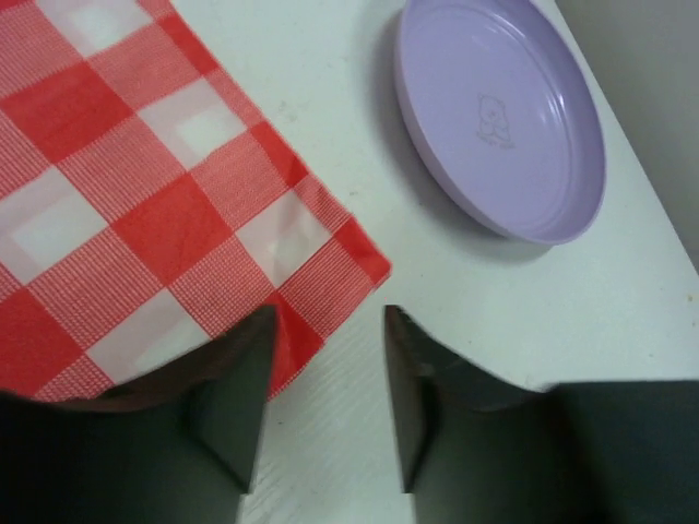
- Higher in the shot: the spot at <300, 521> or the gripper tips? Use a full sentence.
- The gripper tips are higher in the shot.
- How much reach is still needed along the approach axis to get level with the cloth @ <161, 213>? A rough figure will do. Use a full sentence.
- The approach-axis offset between the TCP and the cloth @ <161, 213> is 4 centimeters.
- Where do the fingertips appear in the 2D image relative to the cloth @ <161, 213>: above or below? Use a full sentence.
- The fingertips appear below the cloth @ <161, 213> in the 2D image.
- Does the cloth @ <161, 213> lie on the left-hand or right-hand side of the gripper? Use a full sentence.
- To bring the tool in line with the cloth @ <161, 213>, nudge it left.
